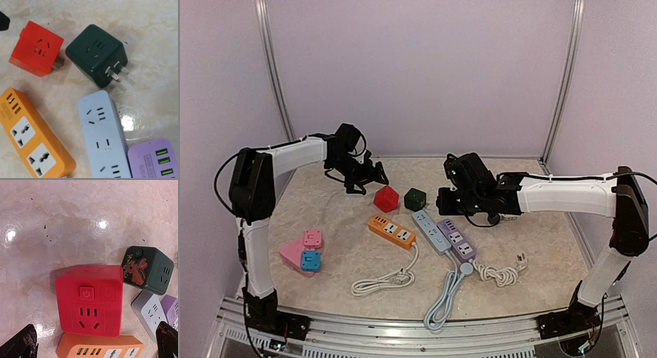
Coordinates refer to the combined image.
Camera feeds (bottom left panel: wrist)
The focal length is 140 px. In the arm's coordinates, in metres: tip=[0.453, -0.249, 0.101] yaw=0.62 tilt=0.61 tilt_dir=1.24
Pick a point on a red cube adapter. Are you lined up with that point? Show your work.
Red cube adapter: at (90, 299)
Spot straight below the gripper: (77, 314)
Offset right in the image ≈ 0.010 m
Offset up in the image ≈ 0.015 m
Image right, in the arm's axes = (cos(yaw), sin(yaw)) = (cos(0.62), sin(0.62)) = (0.814, 0.581)
Image up, in the arm's axes = (-sin(yaw), cos(yaw)) = (-0.581, 0.814)
Move = offset right × image right + offset up × image up = 0.010 × (0.814, 0.581) + 0.015 × (-0.581, 0.814) = (-0.001, 0.018) m
Target = tip + move = (0.453, -0.249) + (-0.001, 0.018) = (0.452, -0.231) m
Length of the move = √((-0.001)² + 0.018²) = 0.018 m
Lined up (within 0.02 m)? 0.018 < 0.02, so yes
